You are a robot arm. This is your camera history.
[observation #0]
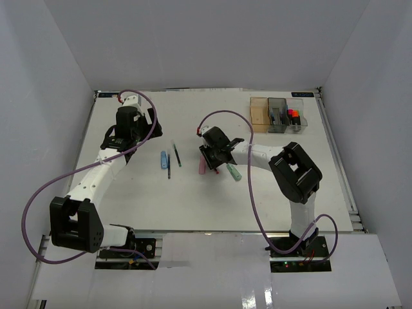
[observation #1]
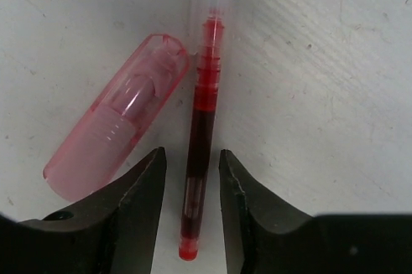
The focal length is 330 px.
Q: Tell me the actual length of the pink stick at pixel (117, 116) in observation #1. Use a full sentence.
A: Lengthwise, the pink stick at pixel (117, 116) in observation #1 comes in at around 0.086 m.
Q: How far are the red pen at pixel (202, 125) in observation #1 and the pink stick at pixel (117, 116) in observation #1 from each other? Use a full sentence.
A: A straight line from the red pen at pixel (202, 125) in observation #1 to the pink stick at pixel (117, 116) in observation #1 would be 0.035 m long.
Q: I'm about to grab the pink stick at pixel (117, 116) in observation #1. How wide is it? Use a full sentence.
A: For the pink stick at pixel (117, 116) in observation #1, the width is 0.025 m.
